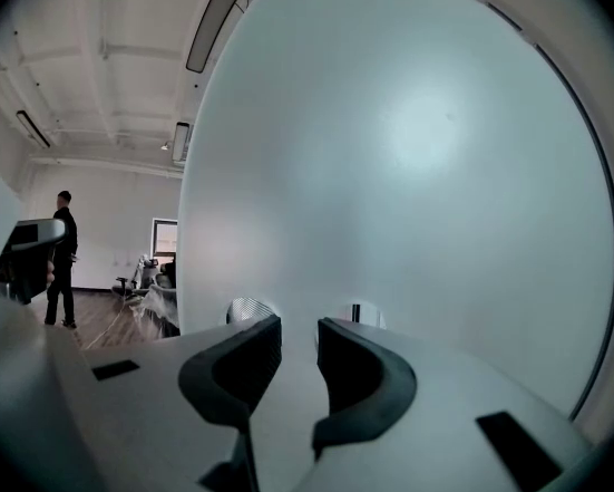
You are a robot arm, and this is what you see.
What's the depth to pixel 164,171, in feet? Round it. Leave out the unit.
10
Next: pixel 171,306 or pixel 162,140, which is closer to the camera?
pixel 171,306
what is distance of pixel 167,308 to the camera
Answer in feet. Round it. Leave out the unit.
3
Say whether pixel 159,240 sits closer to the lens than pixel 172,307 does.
No
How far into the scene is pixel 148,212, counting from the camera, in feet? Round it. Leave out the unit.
10
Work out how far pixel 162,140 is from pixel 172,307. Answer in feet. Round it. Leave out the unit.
14
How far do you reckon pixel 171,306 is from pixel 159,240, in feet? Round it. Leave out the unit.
13
